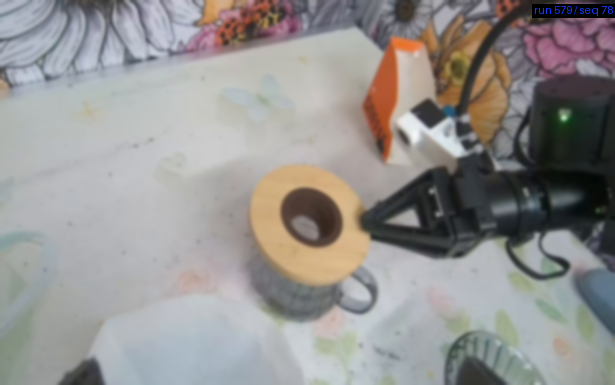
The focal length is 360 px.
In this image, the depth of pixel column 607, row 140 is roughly 291 millimeters.
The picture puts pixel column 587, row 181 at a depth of 328 millimeters.
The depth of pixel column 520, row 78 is 668 millimeters.
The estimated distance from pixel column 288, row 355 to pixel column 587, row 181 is 301 millimeters.
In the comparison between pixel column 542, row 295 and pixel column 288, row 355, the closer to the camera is pixel column 288, row 355.
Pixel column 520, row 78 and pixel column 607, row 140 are 435 millimeters apart.
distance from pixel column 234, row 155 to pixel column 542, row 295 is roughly 470 millimeters
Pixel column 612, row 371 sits 499 millimeters from the camera.
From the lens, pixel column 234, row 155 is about 496 millimeters away.
